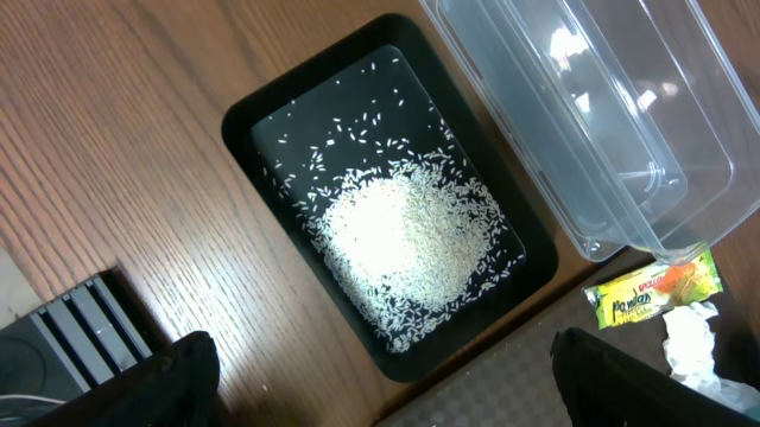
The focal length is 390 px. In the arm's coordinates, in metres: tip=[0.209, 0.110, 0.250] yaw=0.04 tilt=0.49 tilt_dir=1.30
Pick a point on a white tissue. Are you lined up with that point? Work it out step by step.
White tissue: pixel (690, 343)
Where the gripper would land: (335, 254)
Offset right in the picture ≈ 0.350 m
Offset up in the picture ≈ -0.086 m
Picture right, in the arm's axes = (cos(yaw), sin(yaw)) = (cos(0.04), sin(0.04)) = (0.999, 0.040)
Picture up, in the arm's axes = (-sin(yaw), cos(yaw)) = (-0.040, 0.999)
Move = offset right · picture right + offset up · picture up = 0.350 · (0.999, 0.040) + (-0.086) · (-0.040, 0.999) = (0.353, -0.072) m
Target = tip + move = (0.209, 0.110) + (0.353, -0.072) = (0.562, 0.038) m
Length of the move = √(0.353² + (-0.072)²) = 0.360 m
Lined up (within 0.02 m)? 0.360 ≥ 0.02, so no
